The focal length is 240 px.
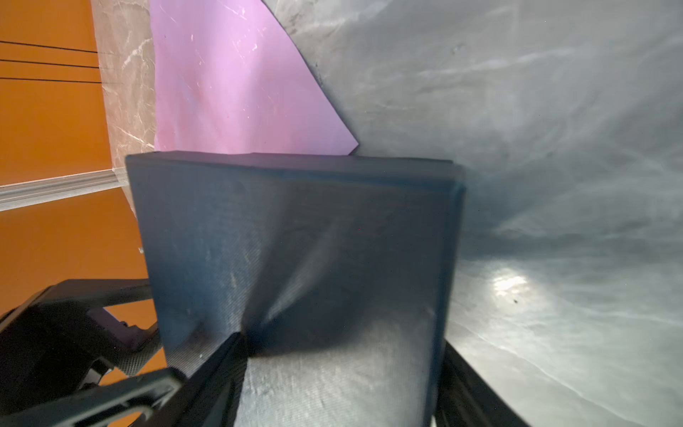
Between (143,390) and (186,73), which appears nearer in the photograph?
(143,390)

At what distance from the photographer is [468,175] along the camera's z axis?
11.0cm

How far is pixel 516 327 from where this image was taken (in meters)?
0.115

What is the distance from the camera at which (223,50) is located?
0.662 feet

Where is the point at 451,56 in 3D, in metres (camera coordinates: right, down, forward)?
(0.050, -0.059, 0.101)

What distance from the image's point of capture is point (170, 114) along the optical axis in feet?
1.030

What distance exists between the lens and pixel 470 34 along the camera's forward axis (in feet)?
0.312

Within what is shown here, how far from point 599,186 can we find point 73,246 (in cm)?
98.6

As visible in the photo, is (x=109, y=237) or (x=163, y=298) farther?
(x=109, y=237)

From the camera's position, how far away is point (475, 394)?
63mm

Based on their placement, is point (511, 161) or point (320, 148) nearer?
point (511, 161)

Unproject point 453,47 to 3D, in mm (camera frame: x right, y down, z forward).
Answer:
(50, -62, 100)

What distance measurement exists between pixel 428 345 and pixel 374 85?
0.114 metres

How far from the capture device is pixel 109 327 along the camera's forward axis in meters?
0.139

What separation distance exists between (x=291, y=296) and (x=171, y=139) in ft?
1.158

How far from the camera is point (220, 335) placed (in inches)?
3.97

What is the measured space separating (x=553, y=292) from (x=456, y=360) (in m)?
0.062
